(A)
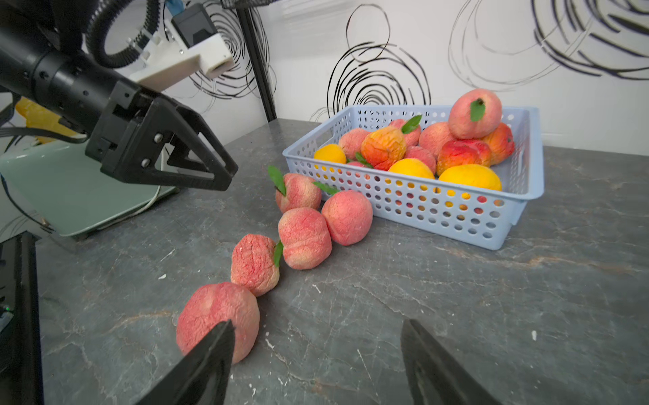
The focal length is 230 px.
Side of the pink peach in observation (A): right.
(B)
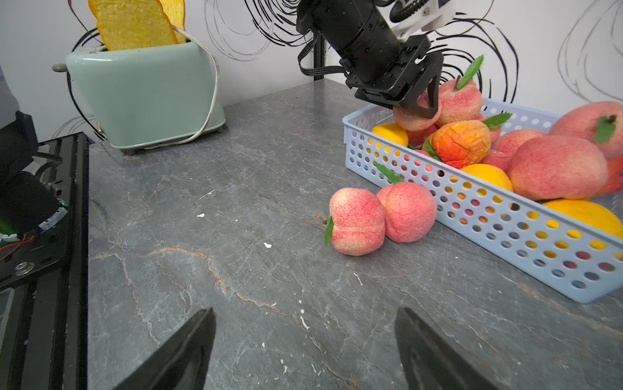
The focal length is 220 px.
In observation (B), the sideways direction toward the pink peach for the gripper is right.
